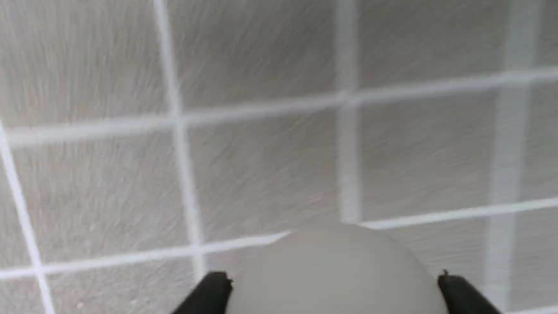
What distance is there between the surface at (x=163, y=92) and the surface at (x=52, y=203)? 1.7 inches.
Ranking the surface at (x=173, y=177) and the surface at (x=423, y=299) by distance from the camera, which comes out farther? The surface at (x=173, y=177).
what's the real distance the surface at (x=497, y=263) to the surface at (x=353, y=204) 1.9 inches.
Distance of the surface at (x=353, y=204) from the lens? 6.3 inches.
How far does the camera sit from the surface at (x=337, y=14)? 5.5 inches.
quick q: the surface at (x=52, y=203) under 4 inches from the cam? No.
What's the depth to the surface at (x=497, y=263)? 6.6 inches.
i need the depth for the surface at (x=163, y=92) 5.8 inches.
